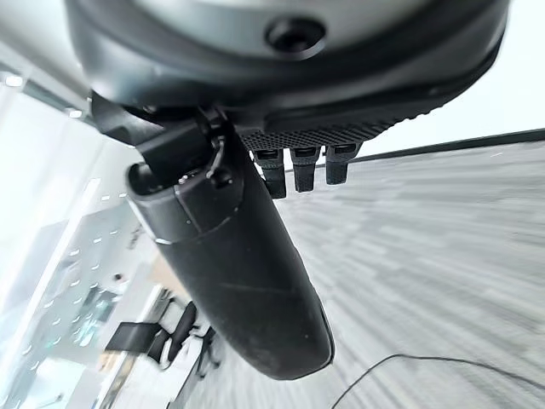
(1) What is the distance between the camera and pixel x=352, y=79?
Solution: 2in from the camera.
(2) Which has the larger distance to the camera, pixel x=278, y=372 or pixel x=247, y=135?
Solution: Pixel x=278, y=372, by depth.
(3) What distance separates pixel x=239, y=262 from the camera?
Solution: It's roughly 3in from the lens.
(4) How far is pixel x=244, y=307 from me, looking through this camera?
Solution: The depth is 3in.
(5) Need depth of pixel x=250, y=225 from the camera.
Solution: Its depth is about 3in.
